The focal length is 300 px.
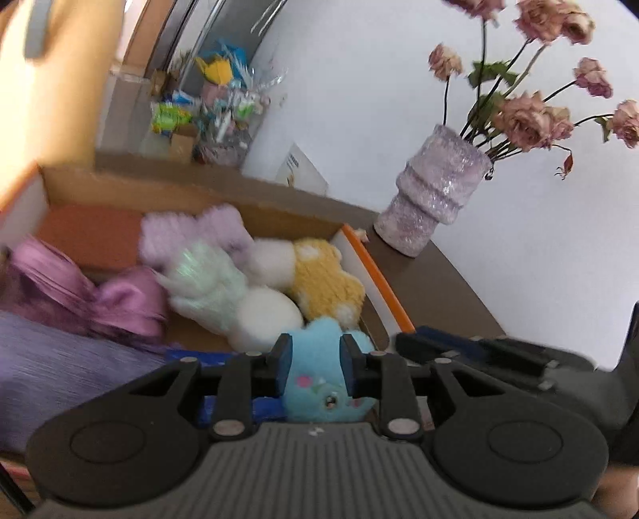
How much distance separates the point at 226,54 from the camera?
181.6 cm

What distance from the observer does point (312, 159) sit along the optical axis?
122.7 cm

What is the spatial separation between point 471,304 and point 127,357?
0.589m

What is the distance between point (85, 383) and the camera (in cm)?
10.7

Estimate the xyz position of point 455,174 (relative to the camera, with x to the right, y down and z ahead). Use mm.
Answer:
(226, -153, 438)

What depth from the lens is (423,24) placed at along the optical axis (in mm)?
758

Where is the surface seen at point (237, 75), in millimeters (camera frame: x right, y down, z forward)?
(-595, -1413, 1812)

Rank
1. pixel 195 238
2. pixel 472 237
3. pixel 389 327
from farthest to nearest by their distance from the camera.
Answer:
pixel 472 237 → pixel 389 327 → pixel 195 238

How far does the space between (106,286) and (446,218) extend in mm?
498

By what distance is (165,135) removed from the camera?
207.4cm

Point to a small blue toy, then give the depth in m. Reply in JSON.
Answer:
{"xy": [320, 383], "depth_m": 0.187}

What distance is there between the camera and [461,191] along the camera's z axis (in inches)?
17.90

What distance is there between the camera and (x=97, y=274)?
0.169 m

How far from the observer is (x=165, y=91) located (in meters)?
2.683

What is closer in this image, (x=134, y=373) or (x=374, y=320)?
(x=134, y=373)

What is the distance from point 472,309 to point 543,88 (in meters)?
0.554

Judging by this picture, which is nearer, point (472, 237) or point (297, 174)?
point (472, 237)

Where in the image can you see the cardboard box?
[192, 188]

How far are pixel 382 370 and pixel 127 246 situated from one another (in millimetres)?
207
